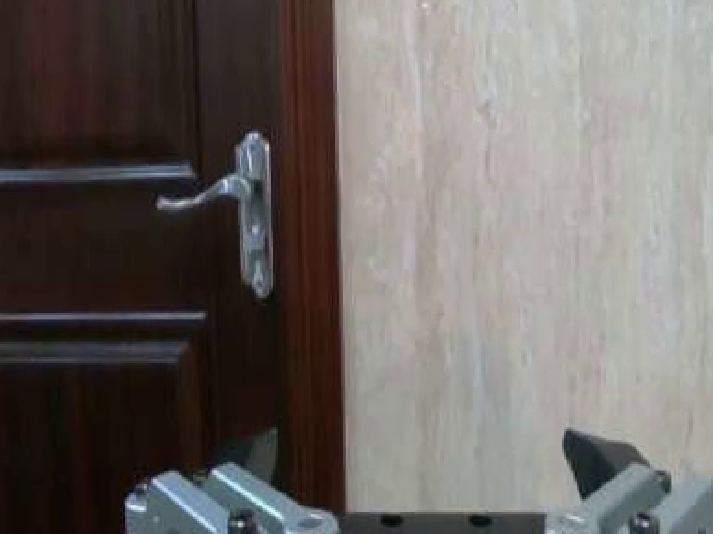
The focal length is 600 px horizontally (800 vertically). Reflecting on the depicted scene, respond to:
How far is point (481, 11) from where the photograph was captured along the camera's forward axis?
0.57 meters

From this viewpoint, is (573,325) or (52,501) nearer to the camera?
(573,325)

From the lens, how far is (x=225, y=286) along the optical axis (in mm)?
736

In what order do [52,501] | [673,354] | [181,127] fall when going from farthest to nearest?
[52,501], [181,127], [673,354]

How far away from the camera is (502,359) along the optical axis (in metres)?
0.61

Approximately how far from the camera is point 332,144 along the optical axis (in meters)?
0.58

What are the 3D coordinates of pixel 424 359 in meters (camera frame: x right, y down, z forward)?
(0.072, 0.071, 0.616)

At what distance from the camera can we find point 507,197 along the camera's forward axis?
58.8 centimetres

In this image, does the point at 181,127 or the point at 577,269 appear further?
the point at 181,127

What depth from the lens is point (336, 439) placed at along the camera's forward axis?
24.11 inches

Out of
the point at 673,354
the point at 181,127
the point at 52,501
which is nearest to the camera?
the point at 673,354

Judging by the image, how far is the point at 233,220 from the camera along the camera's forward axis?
725 millimetres

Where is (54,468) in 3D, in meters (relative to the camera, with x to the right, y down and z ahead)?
(-0.386, 0.194, 0.792)

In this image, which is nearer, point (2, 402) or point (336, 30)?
point (336, 30)

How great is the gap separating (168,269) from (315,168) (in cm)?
25.6

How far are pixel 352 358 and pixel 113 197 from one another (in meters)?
0.34

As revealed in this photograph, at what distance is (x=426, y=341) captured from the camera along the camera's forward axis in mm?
613

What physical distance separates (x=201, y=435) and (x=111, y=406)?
11.9 cm

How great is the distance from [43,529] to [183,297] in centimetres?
30.7

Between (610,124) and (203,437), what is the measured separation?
1.797 ft

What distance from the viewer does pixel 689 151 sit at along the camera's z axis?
0.56 m

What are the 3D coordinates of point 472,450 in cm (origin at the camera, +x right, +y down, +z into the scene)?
(12.3, 14.3, 62.0)

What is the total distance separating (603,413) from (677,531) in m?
0.51
